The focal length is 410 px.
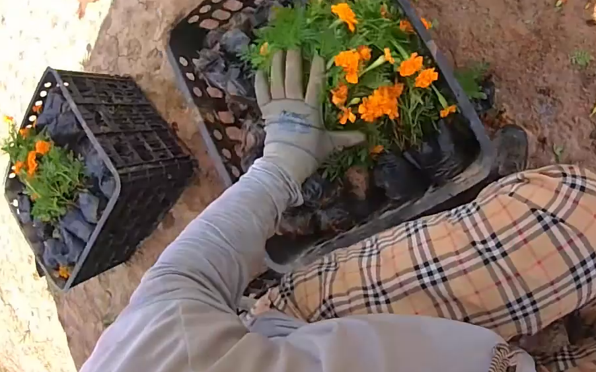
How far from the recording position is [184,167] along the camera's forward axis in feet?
3.117

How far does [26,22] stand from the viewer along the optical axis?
1.282m

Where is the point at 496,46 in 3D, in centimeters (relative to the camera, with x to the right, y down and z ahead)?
(36.4, -24.8, 65.1)

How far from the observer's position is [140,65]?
3.378ft

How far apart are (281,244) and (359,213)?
0.138 metres

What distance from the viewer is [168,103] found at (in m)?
0.997

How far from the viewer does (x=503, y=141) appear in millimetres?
662

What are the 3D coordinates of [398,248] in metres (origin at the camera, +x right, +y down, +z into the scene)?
(0.097, 0.063, 0.389)

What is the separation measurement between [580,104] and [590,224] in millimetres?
490

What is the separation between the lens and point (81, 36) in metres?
1.122

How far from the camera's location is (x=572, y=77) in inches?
23.90

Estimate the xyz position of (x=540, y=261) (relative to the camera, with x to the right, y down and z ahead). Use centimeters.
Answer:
(18.8, 6.6, 27.8)

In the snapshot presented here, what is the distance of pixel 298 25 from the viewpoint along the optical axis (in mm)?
500

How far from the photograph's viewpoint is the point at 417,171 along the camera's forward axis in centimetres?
55.5
